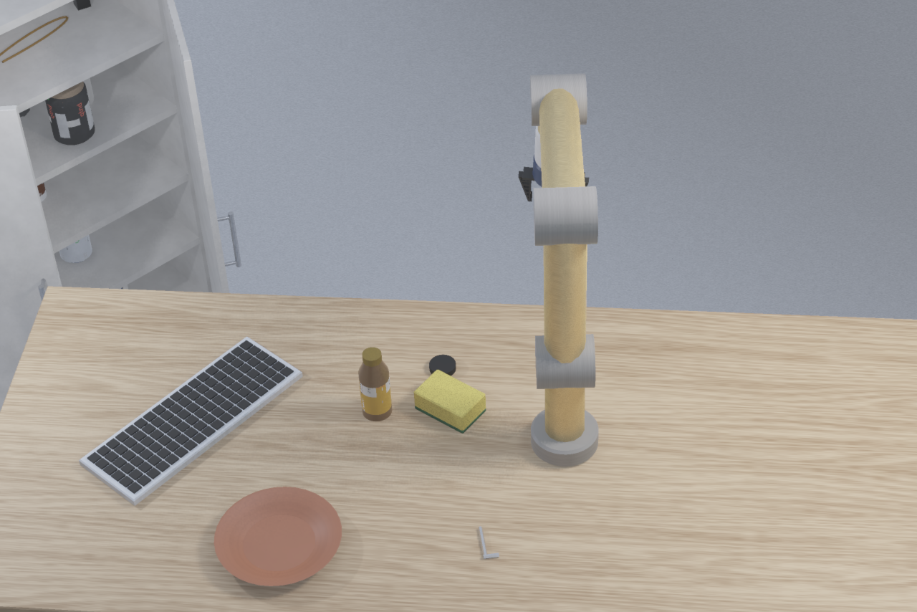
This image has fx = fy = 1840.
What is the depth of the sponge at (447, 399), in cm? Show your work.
Physical span ~ 10.5 cm
Edge pixels: (420, 385), (479, 416)
Span in the image = sqrt((479 - 420)**2 + (416 - 385)**2) = 67 px
Depth = focal length * physical span / span in the image = 1840 * 10.5 / 67 = 288.4 cm
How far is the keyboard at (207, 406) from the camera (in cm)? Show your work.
Physical span ~ 35.5 cm
Edge pixels: (106, 483), (276, 355)
Span in the image = sqrt((276 - 106)**2 + (483 - 355)**2) = 213 px
Depth = focal length * physical span / span in the image = 1840 * 35.5 / 213 = 306.7 cm
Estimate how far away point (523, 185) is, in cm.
308.4
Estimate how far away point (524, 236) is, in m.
4.449
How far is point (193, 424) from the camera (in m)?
2.895
